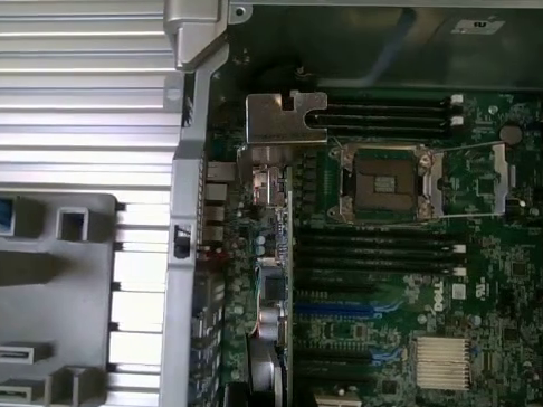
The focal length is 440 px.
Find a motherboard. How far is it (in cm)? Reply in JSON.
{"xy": [419, 294], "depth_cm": 39.6}
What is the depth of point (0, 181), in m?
0.455
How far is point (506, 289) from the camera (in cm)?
39.1
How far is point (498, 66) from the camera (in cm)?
36.0
